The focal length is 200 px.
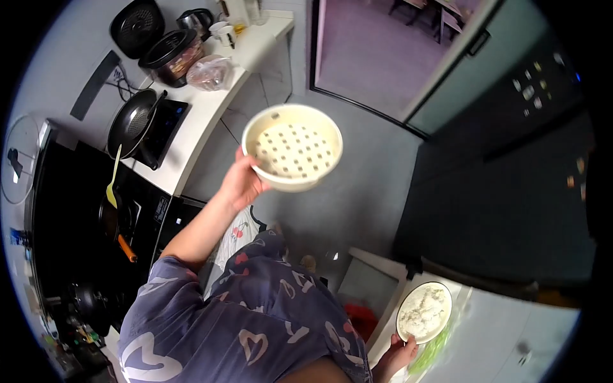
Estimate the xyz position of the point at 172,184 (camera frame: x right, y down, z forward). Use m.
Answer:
(-0.472, -0.044, 0.602)

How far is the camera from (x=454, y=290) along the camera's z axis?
18.24 inches

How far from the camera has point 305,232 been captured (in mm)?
1425

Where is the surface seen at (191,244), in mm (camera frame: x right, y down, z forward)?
(-193, 84, 298)

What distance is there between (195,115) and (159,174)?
27.0 centimetres

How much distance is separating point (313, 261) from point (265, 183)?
3.395ft

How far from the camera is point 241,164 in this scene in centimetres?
33.4

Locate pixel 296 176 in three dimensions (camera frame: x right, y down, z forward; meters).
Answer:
(-0.013, -0.043, 0.425)

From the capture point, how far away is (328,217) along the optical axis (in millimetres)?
1404

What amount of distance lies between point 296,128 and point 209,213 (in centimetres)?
29.6

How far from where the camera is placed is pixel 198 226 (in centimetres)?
31.8

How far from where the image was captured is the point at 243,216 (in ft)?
4.529

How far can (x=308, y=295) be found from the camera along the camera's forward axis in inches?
13.61

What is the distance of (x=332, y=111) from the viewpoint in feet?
4.763

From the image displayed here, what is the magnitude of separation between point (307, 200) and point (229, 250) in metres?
0.681

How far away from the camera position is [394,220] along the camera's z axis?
4.437ft

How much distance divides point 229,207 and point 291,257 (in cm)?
122.4
